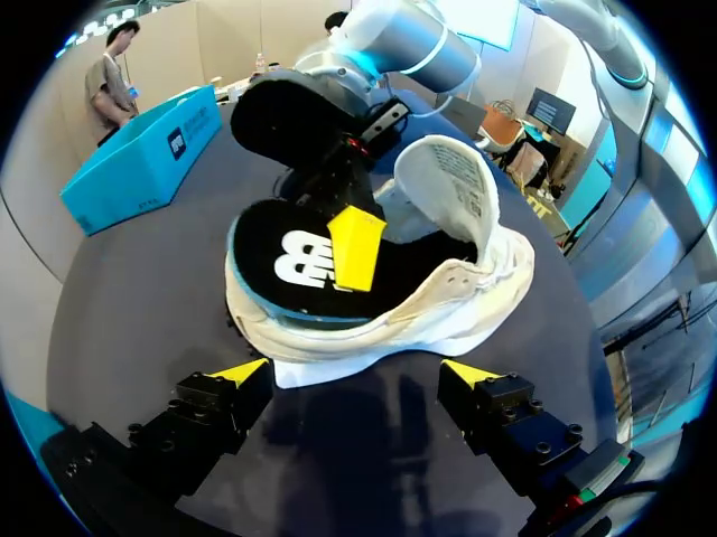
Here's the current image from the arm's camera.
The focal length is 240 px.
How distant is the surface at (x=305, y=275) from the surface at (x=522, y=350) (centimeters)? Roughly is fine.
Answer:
23
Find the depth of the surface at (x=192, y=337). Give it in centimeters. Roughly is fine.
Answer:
19
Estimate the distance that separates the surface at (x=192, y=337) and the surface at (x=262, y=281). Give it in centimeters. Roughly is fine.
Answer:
17
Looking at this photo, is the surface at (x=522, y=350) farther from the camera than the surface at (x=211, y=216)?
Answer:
no
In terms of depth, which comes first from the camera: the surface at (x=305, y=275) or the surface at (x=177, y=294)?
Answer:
surface at (x=305, y=275)
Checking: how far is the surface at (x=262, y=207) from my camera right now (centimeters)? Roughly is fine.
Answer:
10
